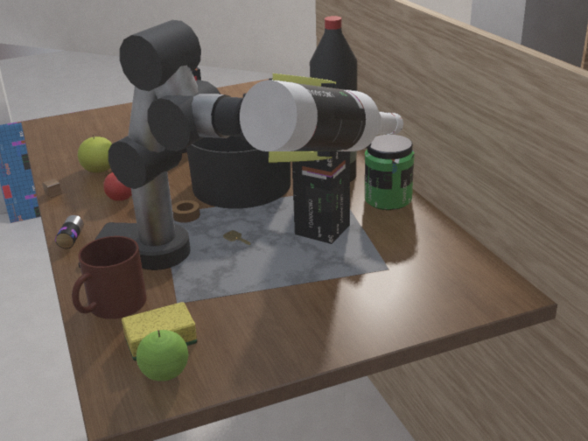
In terms of distance from the camera, does the mug located at (113, 282) exceed the battery located at (69, 232)?
=> No
Q: distance between the battery located at (69, 232) and the mug located at (113, 282)? Answer in feet.
=> 0.8 feet
Is it more than 2 feet from the camera to the sponge located at (161, 321)?
=> Yes
For this photo, is pixel (531, 416) or pixel (31, 430) closer to the camera?
=> Pixel (531, 416)
Between pixel (156, 145) and pixel (332, 65), which is at greater depth?
=> Pixel (332, 65)
I'd like to know which is nearer the camera: pixel (549, 59) or pixel (101, 143).
=> Pixel (549, 59)
What depth would a depth sensor at the camera report for pixel (269, 209)? Answer in feet.
=> 4.4 feet
